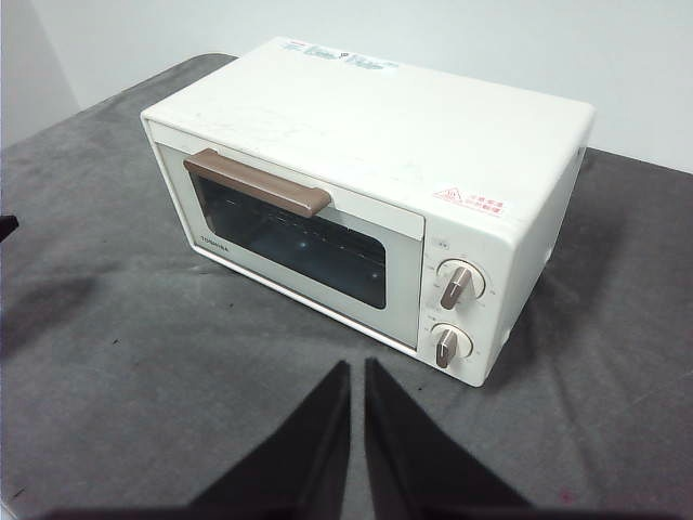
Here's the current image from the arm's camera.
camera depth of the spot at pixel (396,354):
49.5cm.
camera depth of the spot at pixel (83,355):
51.2cm.
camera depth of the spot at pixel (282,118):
44.1cm.
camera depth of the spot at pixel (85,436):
44.8cm.
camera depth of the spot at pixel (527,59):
71.0cm.
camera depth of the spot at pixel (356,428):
44.1cm.
